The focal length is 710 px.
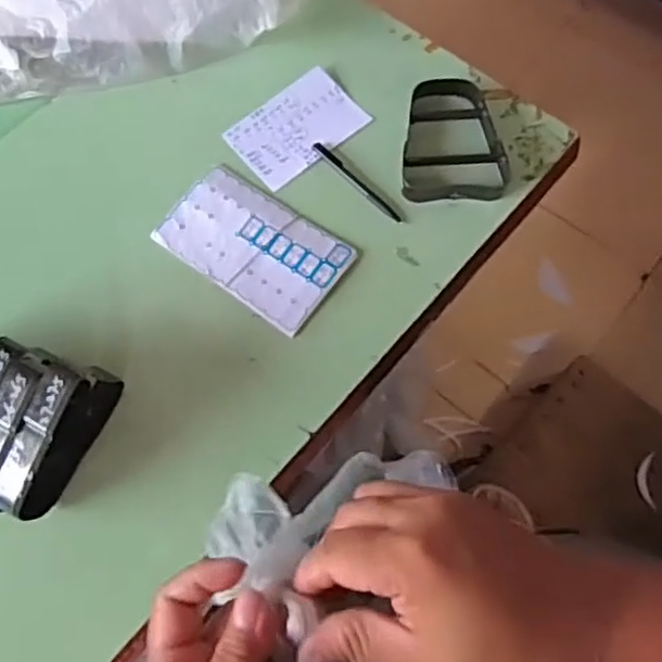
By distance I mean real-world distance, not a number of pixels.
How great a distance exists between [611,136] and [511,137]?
1302mm

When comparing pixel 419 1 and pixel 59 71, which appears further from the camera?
pixel 419 1

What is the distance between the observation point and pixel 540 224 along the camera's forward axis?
156.9 cm

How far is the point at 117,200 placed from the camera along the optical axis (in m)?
0.941

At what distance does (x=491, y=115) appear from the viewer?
2.790 feet

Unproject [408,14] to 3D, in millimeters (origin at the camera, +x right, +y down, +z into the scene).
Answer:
(224, -913, 1990)

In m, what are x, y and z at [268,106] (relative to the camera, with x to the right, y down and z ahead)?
(-0.077, -0.276, 0.847)

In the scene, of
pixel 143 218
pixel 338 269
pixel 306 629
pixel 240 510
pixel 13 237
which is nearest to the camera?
pixel 306 629

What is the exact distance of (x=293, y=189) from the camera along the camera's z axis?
0.813 meters

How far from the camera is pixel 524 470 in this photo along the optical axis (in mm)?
1382

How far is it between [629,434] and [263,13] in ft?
3.263

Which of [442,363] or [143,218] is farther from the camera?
[442,363]

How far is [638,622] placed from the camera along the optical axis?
0.972 feet

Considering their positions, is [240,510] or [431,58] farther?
[431,58]

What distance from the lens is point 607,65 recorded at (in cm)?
189.0

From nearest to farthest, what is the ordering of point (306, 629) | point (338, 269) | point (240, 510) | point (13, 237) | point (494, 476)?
point (306, 629) → point (240, 510) → point (338, 269) → point (13, 237) → point (494, 476)

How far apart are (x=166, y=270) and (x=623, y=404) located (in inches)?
37.06

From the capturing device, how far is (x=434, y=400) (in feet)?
4.793

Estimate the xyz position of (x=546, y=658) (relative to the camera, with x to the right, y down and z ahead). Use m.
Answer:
(0.080, 0.123, 0.296)

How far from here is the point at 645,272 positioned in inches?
64.02

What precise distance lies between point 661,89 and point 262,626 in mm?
1900

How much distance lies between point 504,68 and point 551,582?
1.946m

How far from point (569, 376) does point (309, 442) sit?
0.830 metres
